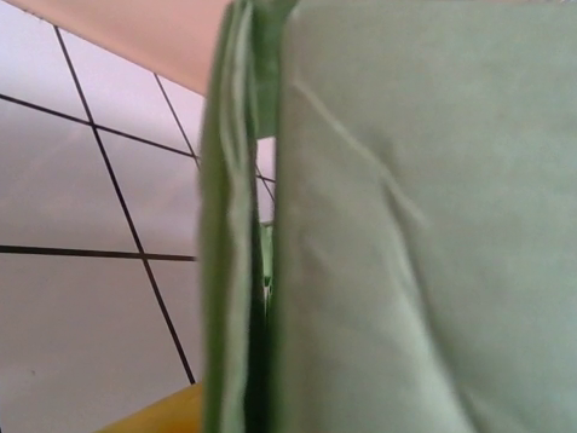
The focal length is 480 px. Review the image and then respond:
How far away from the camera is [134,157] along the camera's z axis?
0.319 m

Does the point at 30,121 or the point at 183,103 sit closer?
the point at 30,121

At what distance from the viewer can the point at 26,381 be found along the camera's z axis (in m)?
0.172

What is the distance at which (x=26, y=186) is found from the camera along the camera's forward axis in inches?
8.97

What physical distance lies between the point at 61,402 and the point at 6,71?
0.639 feet

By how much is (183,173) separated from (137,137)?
0.043 metres

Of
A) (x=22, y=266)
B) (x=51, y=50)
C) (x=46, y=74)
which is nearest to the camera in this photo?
(x=22, y=266)

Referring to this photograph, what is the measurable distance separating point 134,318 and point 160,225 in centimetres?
7.8

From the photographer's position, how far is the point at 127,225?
0.893 feet

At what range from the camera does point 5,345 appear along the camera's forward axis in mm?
174

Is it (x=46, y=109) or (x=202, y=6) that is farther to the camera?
(x=202, y=6)

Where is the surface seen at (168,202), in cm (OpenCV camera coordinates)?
(-8.1, -0.9, 31.9)

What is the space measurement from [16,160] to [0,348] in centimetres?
10.4

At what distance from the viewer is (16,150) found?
0.778 ft

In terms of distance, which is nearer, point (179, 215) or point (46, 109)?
point (46, 109)

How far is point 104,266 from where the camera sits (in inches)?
9.39

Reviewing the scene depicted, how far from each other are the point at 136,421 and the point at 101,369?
14.8 centimetres

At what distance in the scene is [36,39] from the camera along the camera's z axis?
12.24 inches

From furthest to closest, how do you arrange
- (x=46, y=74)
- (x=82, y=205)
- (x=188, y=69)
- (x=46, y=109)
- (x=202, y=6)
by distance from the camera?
(x=188, y=69) → (x=202, y=6) → (x=46, y=74) → (x=46, y=109) → (x=82, y=205)

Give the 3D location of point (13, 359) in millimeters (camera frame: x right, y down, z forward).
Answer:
(-104, 54, 173)

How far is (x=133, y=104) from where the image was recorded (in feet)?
1.183

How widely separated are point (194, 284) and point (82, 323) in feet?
0.288

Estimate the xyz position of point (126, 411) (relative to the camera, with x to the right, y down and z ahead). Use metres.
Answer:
(-0.069, 0.083, 0.198)
